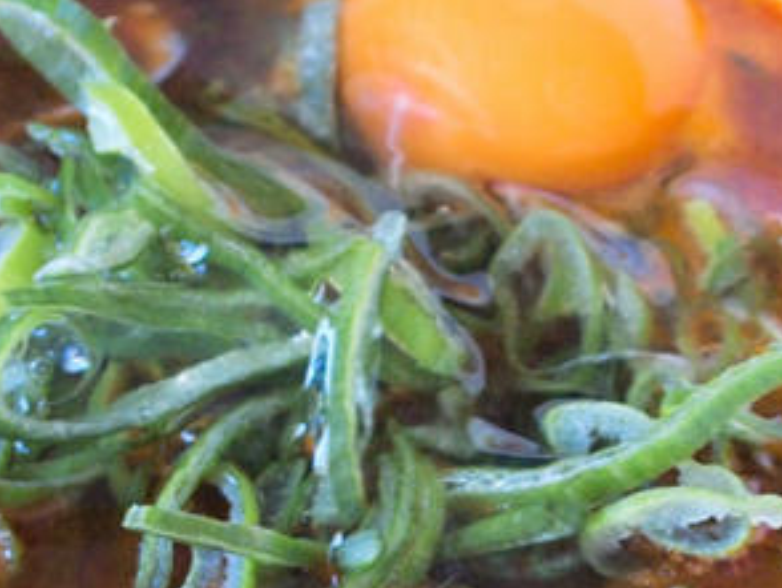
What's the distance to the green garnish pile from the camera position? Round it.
0.34 metres
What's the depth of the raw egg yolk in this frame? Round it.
0.40 metres
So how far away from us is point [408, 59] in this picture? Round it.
0.40 metres
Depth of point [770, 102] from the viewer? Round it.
0.40 metres
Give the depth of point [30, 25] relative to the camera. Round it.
0.39 metres
